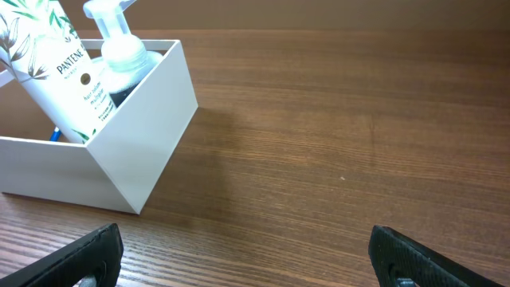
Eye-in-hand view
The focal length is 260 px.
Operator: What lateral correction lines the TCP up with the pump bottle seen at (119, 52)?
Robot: 0.132 metres to the left.
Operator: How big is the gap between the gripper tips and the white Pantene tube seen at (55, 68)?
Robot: 0.192 metres.
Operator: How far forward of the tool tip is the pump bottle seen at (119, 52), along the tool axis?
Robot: 0.194 metres.
